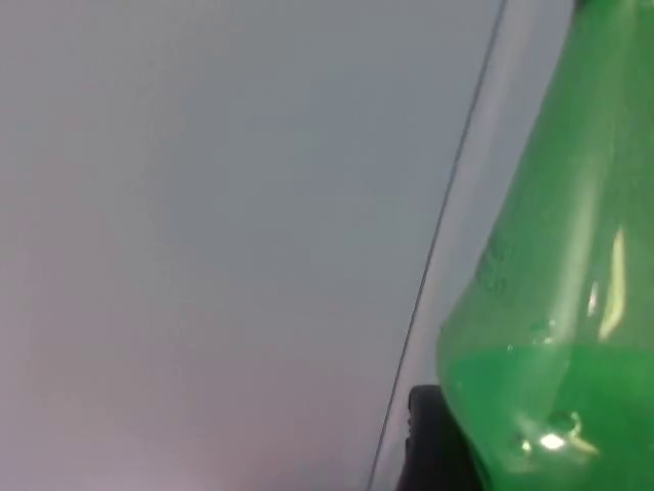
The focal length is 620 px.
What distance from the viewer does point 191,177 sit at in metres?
0.368

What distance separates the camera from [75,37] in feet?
1.060

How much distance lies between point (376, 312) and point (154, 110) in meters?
0.214

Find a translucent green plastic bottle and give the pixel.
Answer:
(556, 308)

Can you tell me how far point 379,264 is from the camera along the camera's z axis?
0.442 metres

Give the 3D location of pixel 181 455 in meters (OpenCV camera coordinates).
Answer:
(-0.115, 0.153, 0.487)

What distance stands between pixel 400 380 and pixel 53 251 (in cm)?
28.4

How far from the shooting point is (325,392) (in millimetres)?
498

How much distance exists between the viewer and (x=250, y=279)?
41.6 cm

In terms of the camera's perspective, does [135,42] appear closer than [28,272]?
Yes

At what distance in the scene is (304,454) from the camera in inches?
20.94

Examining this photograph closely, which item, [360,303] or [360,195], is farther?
[360,303]

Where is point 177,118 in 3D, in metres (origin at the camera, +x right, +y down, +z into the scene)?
(-0.086, -0.078, 0.353)

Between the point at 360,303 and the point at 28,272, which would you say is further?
the point at 360,303

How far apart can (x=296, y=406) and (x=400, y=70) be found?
0.268m

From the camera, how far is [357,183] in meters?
0.405

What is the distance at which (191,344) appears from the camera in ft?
1.411

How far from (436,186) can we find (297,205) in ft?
0.318
